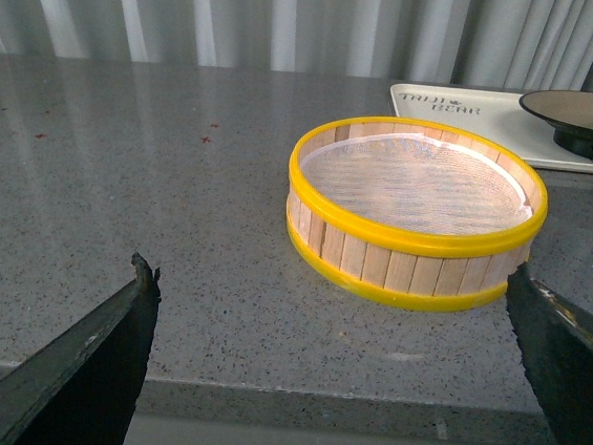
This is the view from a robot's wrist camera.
Prompt: from the fingertips, is the basket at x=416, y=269 under 0.3 m away
Response: Yes

